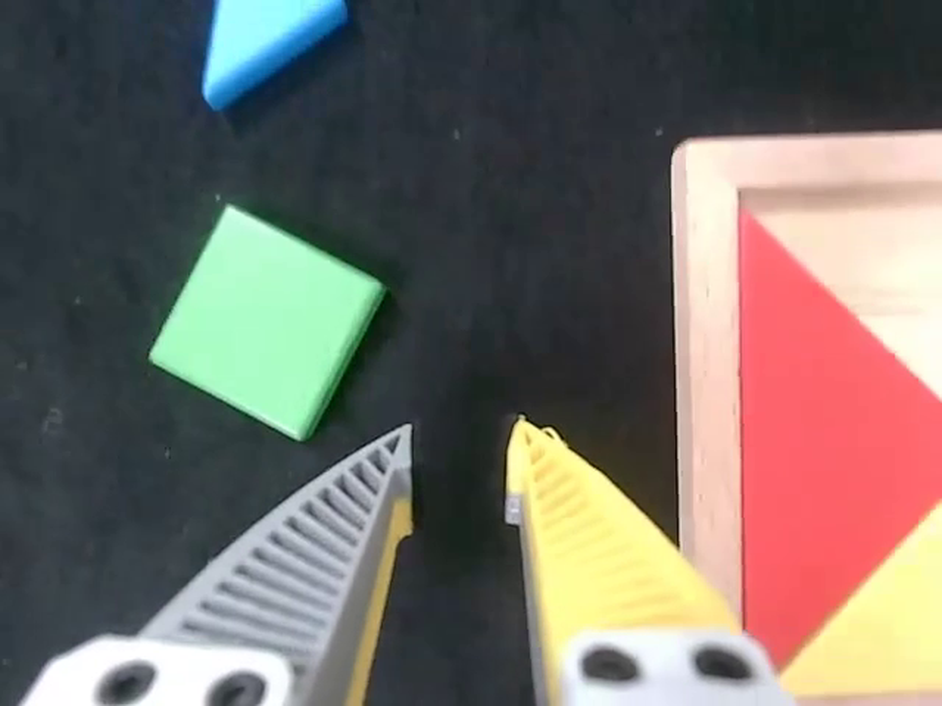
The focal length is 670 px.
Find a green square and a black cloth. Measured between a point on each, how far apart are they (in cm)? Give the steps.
Green square: pixel (267, 324), depth ≈ 13.0 cm
Black cloth: pixel (473, 147), depth ≈ 14.1 cm
Offset in the image plane ≈ 5.5 cm
Depth offset = 14.1 - 13.0 = 1.1 cm
Straight-line distance = √(offset in the image plane² + depth offset²) = √(5.5² + 1.1²) = 5.6 cm
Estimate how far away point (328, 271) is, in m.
0.130
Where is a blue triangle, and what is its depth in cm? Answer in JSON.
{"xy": [256, 36], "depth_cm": 13.3}
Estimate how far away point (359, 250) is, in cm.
14.0
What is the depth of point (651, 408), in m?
0.140
